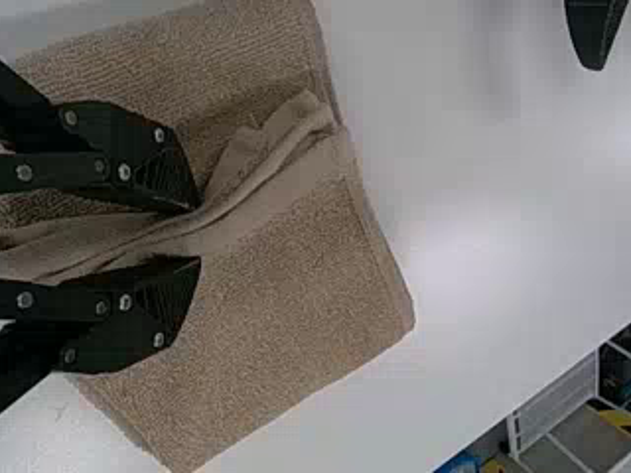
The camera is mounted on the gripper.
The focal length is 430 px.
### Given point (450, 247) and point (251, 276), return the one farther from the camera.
Point (450, 247)

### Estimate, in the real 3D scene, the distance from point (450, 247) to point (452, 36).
14.8 centimeters

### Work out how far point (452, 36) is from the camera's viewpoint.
26.9 centimeters

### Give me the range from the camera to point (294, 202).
23.8 centimeters

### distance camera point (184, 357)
24.4 centimeters

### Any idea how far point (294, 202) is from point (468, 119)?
14.5 centimeters

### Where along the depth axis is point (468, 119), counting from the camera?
29.3 centimeters

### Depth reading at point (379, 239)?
27.2 centimeters

